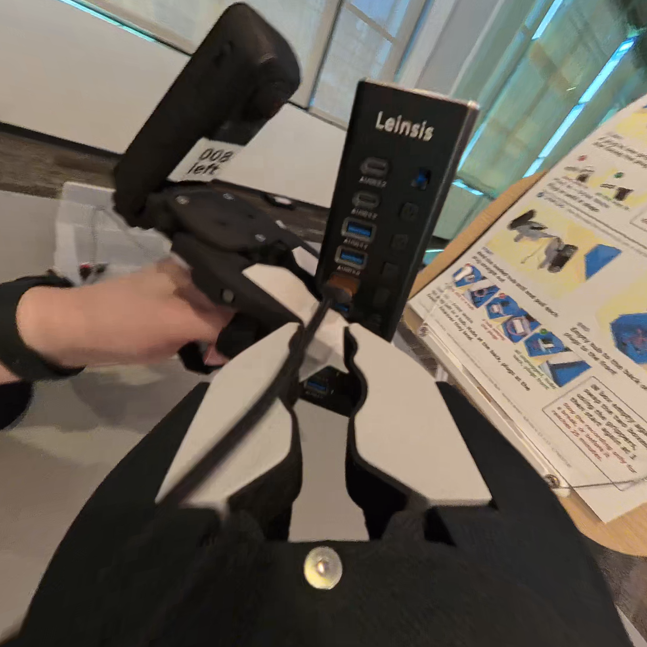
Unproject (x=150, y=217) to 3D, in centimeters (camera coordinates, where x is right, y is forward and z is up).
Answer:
(-9.3, 17.9, 5.6)

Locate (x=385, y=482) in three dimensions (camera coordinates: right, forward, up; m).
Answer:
(0.013, 0.065, -0.034)

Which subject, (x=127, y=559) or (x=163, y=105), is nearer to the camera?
(x=127, y=559)

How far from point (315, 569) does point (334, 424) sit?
0.36 meters

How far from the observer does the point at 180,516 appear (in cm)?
5.9

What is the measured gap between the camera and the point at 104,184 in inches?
80.72

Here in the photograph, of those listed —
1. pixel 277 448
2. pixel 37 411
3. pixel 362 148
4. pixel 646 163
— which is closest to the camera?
pixel 277 448

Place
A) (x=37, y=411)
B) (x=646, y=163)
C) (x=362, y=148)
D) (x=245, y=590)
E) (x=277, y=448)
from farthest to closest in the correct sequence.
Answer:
(x=646, y=163)
(x=37, y=411)
(x=362, y=148)
(x=277, y=448)
(x=245, y=590)

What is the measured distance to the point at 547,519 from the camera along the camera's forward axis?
0.188 ft

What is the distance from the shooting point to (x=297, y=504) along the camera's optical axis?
12.05 inches

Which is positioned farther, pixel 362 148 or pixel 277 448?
pixel 362 148

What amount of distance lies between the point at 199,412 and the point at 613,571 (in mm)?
2093

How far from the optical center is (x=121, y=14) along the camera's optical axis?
2004 millimetres

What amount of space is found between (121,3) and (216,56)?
273.4 centimetres

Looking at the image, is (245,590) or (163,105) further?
(163,105)

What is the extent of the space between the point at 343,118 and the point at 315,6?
0.75 meters

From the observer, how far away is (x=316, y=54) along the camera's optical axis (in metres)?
2.60

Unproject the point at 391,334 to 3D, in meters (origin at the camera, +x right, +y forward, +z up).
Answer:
(0.037, 0.172, -0.007)

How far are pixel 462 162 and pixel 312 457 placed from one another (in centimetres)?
454.1

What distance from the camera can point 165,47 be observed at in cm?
213.4

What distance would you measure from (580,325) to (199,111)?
35.2cm

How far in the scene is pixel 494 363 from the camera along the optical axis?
0.34m

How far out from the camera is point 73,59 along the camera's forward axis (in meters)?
1.98
